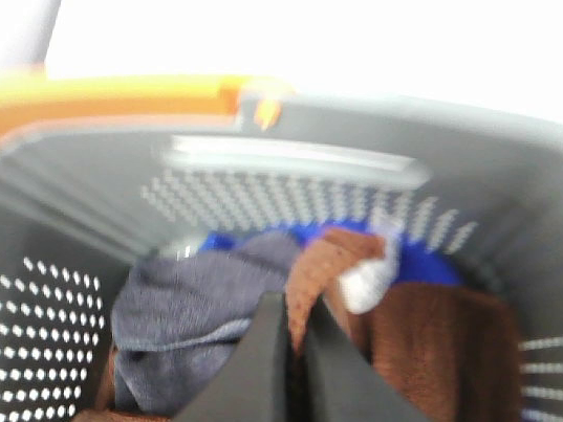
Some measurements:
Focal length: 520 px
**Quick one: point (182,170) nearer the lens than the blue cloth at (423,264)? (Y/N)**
Y

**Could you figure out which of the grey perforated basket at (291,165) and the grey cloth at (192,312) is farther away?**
the grey cloth

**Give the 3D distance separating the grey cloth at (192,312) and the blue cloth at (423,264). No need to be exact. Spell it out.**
thirteen centimetres

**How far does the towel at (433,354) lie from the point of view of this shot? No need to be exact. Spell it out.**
twenty-five centimetres

